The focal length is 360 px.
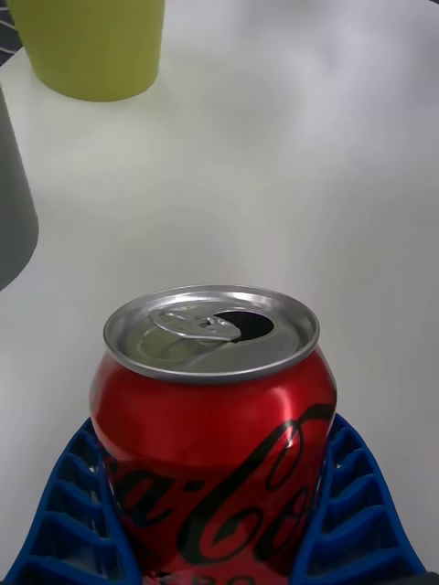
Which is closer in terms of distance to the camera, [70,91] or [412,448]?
[412,448]

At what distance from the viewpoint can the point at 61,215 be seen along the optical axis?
0.349m

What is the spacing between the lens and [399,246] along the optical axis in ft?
1.309

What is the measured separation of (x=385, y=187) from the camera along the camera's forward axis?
17.46 inches

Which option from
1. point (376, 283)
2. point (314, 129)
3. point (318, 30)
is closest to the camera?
point (376, 283)

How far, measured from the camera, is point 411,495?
27.4 cm

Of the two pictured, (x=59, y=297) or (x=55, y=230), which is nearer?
(x=59, y=297)

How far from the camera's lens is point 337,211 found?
0.410 meters

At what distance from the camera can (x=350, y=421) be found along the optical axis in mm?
294

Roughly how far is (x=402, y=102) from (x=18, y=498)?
2.202 feet

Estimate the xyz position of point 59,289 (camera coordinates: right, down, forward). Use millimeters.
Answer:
(-138, -5, 311)

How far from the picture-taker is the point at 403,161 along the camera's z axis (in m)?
0.475

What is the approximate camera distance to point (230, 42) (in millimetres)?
547

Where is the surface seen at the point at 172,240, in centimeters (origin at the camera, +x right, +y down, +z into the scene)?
(-4.5, -5.3, 35.3)

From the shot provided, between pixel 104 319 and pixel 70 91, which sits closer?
pixel 104 319

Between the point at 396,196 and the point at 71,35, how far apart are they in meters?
0.402

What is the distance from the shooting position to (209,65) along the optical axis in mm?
509

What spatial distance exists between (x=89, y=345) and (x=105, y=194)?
0.164 metres

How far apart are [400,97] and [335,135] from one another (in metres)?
0.172

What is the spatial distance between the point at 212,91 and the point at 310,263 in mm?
285

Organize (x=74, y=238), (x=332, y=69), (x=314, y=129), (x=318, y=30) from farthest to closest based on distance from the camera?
1. (x=318, y=30)
2. (x=332, y=69)
3. (x=314, y=129)
4. (x=74, y=238)

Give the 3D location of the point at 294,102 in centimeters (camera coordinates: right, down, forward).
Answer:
(10.7, -26.8, 49.8)

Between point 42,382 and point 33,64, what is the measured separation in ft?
1.218
